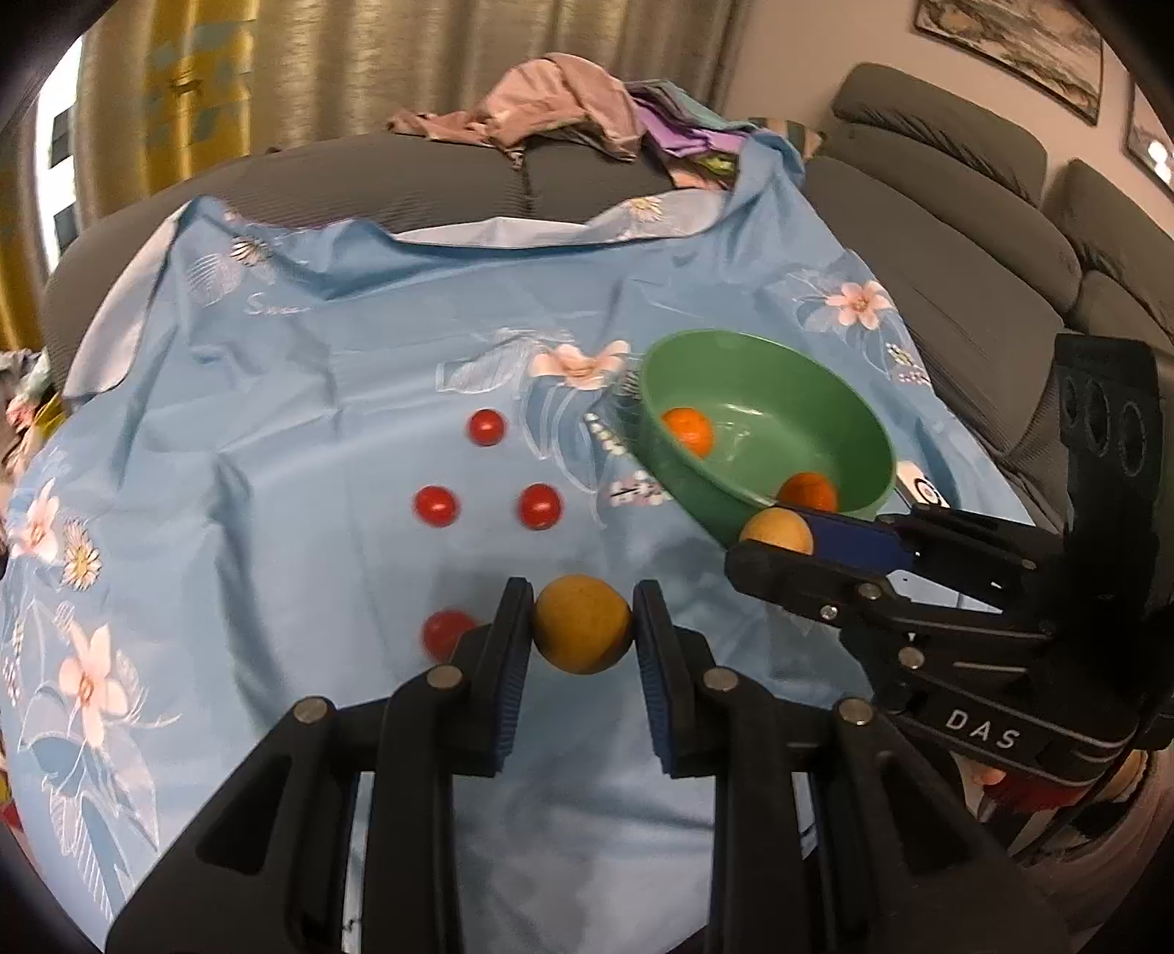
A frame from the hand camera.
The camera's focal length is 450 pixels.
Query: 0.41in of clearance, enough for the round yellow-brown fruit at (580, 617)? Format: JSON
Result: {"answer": false}
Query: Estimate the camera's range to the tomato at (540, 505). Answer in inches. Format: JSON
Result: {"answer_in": 11.0}
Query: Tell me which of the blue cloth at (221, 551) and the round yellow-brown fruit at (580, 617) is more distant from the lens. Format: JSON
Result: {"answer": "blue cloth"}
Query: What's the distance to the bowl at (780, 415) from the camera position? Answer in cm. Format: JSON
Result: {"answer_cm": 38.9}
